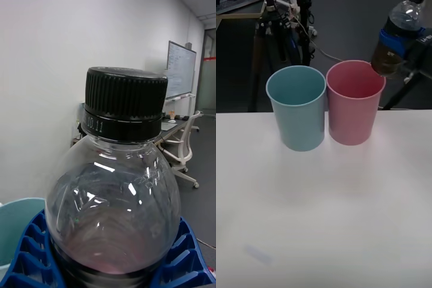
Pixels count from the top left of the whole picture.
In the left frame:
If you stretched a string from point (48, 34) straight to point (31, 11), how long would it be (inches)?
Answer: That's roughly 7 in.
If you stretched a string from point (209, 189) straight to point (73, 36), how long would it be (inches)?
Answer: That's roughly 89 in.
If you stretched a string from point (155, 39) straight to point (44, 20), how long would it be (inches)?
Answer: That's roughly 83 in.
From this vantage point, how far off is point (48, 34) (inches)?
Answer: Maybe 58 in.
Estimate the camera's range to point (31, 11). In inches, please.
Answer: 52 in from the camera.
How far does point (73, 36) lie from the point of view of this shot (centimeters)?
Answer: Roughly 167 cm.
